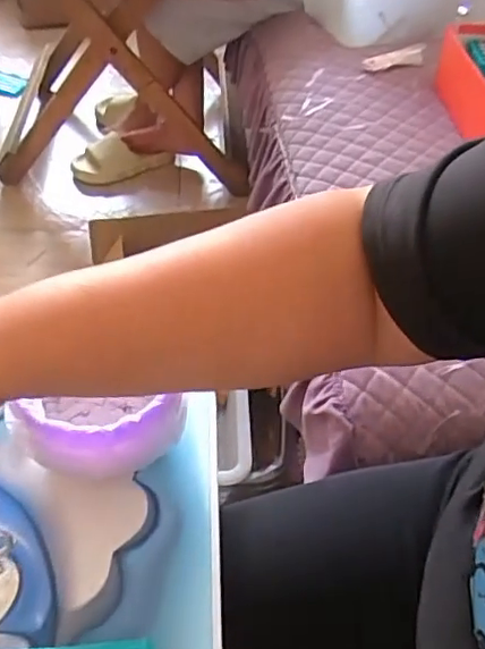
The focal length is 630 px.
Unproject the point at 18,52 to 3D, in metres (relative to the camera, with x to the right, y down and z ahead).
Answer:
(-0.706, -0.861, 2.047)

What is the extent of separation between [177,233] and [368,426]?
61.5 cm

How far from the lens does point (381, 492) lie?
52.1 centimetres

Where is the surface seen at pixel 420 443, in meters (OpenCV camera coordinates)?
(0.178, 0.118, 0.623)

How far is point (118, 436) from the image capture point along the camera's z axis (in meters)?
0.398

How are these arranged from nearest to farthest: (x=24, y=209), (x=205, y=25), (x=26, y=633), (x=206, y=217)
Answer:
(x=26, y=633)
(x=206, y=217)
(x=205, y=25)
(x=24, y=209)

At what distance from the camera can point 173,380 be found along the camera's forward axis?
0.344m

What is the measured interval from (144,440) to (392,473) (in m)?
0.226

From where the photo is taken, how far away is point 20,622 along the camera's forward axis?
40.2 centimetres

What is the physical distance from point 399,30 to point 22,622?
106.8 centimetres

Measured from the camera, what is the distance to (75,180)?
5.048ft

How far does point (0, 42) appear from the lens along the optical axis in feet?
6.602

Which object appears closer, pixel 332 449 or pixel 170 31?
pixel 332 449

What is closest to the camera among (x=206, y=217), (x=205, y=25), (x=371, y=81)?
(x=371, y=81)

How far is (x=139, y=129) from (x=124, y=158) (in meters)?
0.080

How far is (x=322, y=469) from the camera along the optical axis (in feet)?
2.139

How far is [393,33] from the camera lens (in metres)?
1.100

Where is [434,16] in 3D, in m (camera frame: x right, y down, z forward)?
(0.336, -0.537, 1.080)

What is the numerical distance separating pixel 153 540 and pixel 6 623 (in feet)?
0.322

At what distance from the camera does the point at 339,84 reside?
99.1 cm

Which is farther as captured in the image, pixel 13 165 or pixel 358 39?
pixel 13 165

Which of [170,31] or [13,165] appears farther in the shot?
[13,165]

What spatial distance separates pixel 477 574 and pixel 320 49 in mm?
955
